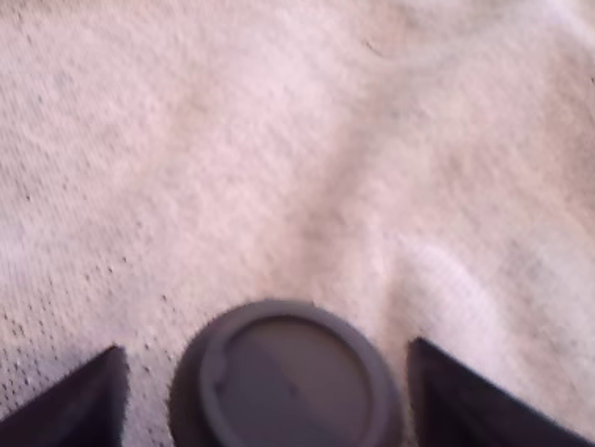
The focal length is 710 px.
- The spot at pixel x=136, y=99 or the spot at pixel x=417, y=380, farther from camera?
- The spot at pixel x=136, y=99.
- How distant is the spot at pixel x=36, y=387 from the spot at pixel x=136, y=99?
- Approximately 3.4 inches.
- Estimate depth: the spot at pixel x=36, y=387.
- Approximately 5.4 inches.
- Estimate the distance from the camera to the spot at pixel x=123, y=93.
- Approximately 7.6 inches.
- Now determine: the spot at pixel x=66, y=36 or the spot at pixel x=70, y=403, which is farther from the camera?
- The spot at pixel x=66, y=36.
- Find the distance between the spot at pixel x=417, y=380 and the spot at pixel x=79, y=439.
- Approximately 2.3 inches.
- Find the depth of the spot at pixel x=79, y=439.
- Approximately 4.1 inches.
